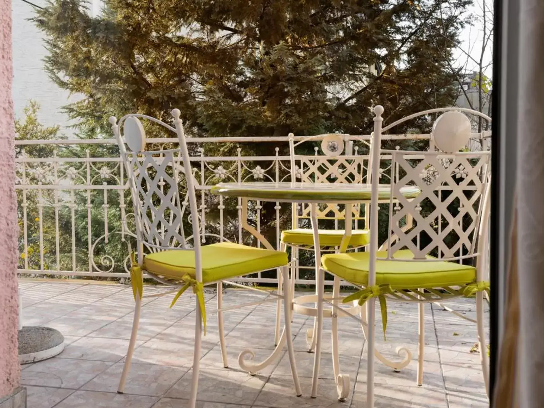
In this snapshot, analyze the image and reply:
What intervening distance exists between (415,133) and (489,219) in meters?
4.98

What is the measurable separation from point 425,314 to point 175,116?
235cm

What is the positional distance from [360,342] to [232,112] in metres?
3.97

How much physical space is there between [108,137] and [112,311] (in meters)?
4.14

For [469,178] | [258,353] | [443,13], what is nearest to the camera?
[469,178]

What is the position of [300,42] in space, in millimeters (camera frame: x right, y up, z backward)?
(344, 1979, -6761)

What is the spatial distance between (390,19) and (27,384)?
221 inches

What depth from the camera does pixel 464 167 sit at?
1.88 metres

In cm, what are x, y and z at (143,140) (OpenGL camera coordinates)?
(-50, 25, -217)

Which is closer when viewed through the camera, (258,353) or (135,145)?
(135,145)

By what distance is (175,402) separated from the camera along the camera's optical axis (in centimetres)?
219

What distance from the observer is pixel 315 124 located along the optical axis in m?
6.53

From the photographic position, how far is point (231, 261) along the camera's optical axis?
83.5 inches

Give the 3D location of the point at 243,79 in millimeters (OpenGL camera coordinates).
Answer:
(-357, 1539, -6852)

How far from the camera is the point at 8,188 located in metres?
1.90

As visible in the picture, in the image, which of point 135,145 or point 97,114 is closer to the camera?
point 135,145

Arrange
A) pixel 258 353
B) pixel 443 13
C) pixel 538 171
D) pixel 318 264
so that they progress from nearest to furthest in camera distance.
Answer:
pixel 538 171 → pixel 318 264 → pixel 258 353 → pixel 443 13

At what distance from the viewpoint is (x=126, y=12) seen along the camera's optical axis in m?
6.81

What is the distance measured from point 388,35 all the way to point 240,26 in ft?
5.84

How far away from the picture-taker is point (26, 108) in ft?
24.4

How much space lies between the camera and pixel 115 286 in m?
4.43

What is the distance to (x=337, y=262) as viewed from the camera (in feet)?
6.86
